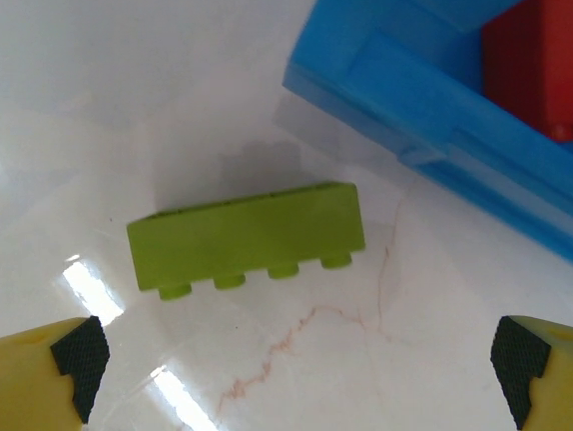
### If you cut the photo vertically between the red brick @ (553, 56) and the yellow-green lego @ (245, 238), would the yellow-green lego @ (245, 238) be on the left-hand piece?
Yes.

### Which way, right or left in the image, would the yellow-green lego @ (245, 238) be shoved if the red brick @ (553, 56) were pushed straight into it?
Left.

